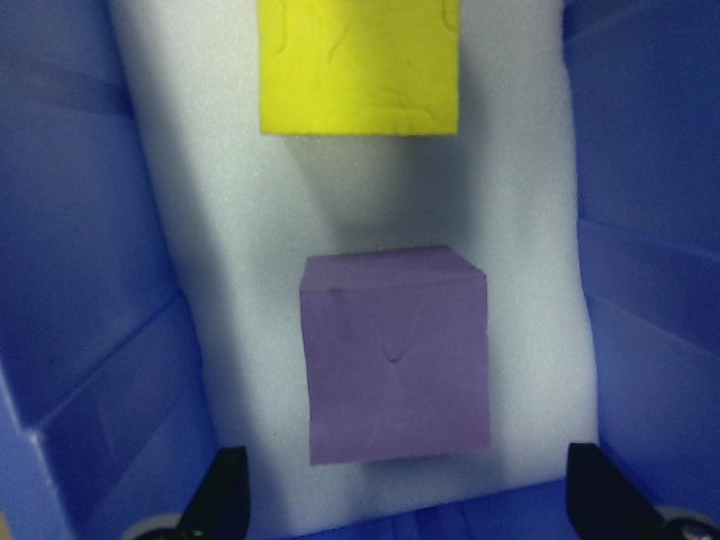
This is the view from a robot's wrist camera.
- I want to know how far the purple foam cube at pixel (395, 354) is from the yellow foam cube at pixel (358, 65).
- about 8.7 cm
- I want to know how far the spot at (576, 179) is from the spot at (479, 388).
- about 10.7 cm
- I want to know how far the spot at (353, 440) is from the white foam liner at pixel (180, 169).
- about 12.8 cm
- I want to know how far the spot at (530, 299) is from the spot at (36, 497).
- about 19.0 cm
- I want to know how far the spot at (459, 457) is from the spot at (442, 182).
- about 12.7 cm
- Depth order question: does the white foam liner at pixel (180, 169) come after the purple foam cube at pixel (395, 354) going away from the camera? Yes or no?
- yes
